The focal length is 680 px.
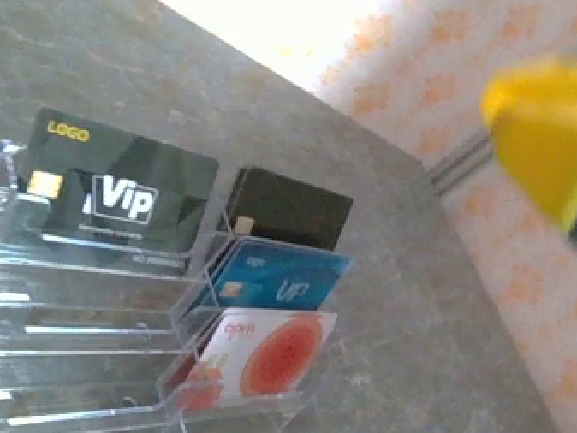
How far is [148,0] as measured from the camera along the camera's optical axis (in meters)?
0.62

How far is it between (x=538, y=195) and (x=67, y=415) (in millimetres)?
192

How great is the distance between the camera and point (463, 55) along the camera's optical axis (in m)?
0.80

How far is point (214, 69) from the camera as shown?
24.84 inches

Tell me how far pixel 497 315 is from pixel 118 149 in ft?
2.06

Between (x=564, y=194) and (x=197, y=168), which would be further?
(x=197, y=168)

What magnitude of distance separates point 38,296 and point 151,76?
320mm

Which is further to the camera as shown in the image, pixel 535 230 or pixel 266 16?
pixel 535 230

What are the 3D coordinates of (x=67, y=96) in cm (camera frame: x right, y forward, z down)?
(-13.8, 44.9, -7.5)

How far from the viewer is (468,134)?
922 millimetres

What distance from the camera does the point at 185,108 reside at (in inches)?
21.58

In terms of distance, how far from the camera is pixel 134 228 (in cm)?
27.9

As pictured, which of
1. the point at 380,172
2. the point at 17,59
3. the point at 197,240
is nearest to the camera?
the point at 197,240

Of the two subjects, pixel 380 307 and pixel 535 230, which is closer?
pixel 380 307

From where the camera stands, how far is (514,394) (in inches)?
26.89

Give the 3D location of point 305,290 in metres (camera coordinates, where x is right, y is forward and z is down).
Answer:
(0.010, 0.357, 0.039)

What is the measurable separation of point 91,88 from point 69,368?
0.26 meters

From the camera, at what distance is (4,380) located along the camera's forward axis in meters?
0.25

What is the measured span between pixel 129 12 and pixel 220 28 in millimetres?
122

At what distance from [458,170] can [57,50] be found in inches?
23.81

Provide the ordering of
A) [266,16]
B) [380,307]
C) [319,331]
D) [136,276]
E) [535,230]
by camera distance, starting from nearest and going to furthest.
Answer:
[136,276] → [319,331] → [380,307] → [266,16] → [535,230]

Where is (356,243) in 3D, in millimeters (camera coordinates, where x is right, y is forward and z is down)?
(65, 624, 26)

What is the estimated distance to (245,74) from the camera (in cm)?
67.9
